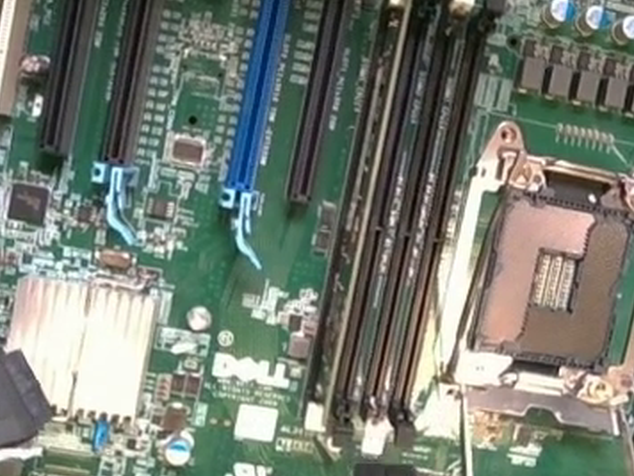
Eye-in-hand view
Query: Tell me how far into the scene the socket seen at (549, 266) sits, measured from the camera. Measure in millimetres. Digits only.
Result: 249
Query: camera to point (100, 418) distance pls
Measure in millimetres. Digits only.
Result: 238
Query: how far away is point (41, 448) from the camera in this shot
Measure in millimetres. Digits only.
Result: 240
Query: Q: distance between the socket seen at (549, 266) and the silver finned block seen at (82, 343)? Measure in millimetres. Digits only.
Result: 162
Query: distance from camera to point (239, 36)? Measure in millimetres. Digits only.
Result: 234
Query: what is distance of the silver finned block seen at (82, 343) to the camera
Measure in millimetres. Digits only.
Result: 229
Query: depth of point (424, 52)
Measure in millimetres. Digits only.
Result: 239
